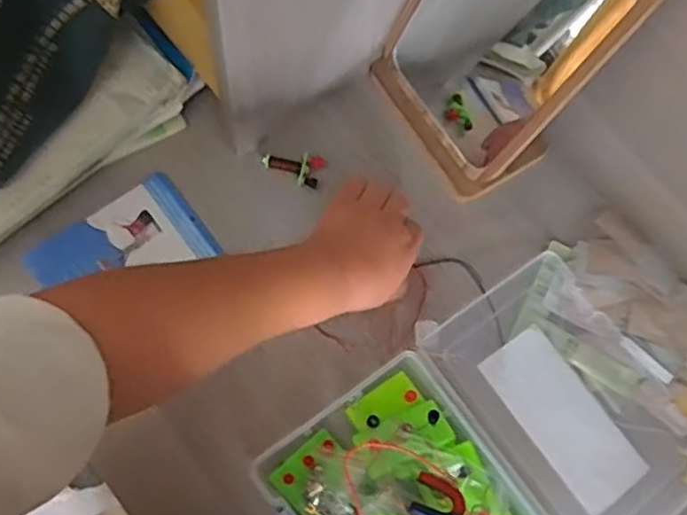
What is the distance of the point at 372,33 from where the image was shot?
1.969ft

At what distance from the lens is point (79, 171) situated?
0.593m

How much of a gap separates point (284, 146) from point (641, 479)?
0.413 m

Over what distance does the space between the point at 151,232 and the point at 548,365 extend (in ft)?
1.173

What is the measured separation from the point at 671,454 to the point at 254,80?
451 mm

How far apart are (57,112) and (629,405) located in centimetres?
53.6

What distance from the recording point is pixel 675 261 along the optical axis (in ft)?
2.016

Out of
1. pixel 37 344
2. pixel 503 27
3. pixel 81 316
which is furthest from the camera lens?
pixel 503 27

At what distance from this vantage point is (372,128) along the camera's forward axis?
64.7 cm

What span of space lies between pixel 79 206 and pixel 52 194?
25mm

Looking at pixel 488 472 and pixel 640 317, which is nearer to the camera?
pixel 488 472

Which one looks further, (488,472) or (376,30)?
(376,30)

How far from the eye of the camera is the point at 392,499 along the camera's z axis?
495 millimetres

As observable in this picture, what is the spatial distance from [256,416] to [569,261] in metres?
0.302

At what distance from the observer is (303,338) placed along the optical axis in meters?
0.570

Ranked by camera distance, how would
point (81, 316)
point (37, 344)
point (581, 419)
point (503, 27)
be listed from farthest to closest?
point (503, 27), point (581, 419), point (81, 316), point (37, 344)

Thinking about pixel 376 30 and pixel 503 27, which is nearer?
pixel 376 30

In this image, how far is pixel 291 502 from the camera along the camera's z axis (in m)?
0.518

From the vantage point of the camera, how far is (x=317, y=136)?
64.1 centimetres

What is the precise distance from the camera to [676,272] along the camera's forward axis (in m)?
0.616

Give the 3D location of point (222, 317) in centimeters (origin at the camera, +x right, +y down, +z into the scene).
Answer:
(-7.4, 3.7, 41.8)

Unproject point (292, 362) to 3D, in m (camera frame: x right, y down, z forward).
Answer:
(-0.042, 0.088, 0.568)

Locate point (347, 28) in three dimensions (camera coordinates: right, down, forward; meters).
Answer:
(0.003, -0.181, 0.568)
